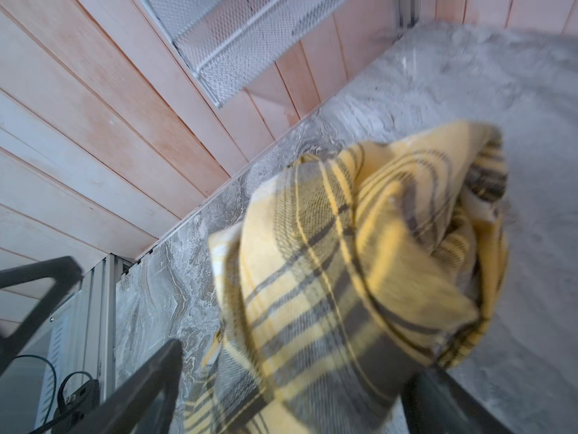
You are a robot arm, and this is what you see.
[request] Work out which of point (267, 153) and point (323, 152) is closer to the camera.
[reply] Point (323, 152).
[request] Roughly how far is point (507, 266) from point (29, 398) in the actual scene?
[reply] 25.4in.
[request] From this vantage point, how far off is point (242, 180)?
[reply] 16.5in.
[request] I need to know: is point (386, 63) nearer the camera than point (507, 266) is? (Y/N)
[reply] N.
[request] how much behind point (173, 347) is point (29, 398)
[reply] 11.2in.
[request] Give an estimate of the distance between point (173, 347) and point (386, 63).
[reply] 18.7in.
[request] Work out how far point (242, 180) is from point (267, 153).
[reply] 2.5in.
